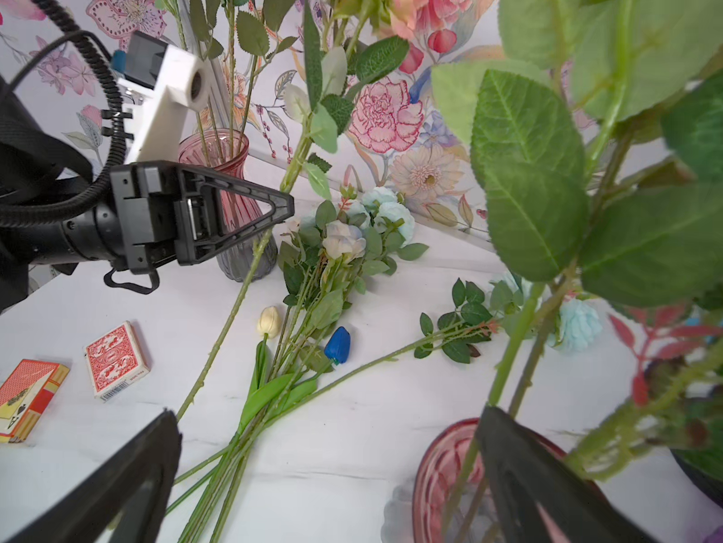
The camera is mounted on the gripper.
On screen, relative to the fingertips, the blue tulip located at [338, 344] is higher.
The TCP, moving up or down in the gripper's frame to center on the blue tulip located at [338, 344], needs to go 18.9 centimeters down.
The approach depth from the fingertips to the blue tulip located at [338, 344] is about 25.8 centimeters.
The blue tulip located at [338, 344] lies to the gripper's right.
